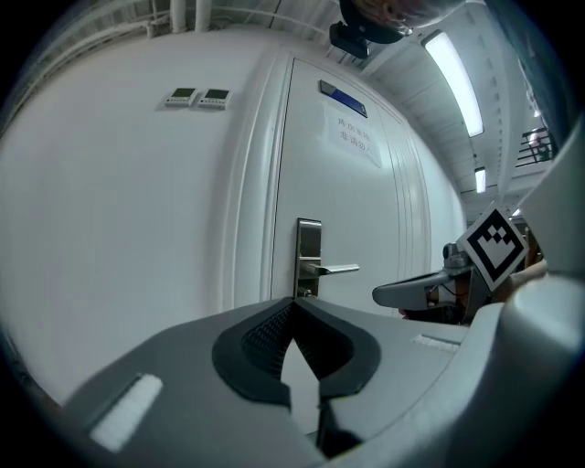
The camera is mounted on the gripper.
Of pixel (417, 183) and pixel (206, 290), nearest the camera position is pixel (206, 290).
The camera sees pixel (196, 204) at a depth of 10.3 inches.
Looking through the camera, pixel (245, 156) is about 11.4 inches away.
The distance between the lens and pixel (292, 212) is 13.9 inches.
